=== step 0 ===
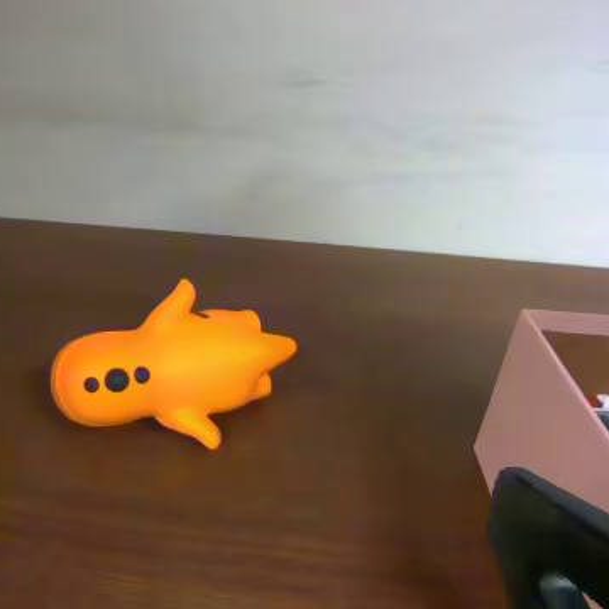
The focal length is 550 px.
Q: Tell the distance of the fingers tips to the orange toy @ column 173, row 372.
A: approximately 23.0cm
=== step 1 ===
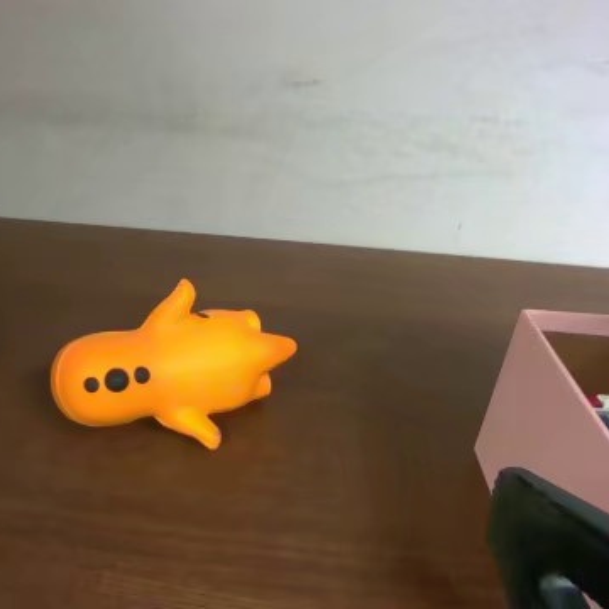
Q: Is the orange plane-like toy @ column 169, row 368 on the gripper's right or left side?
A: left
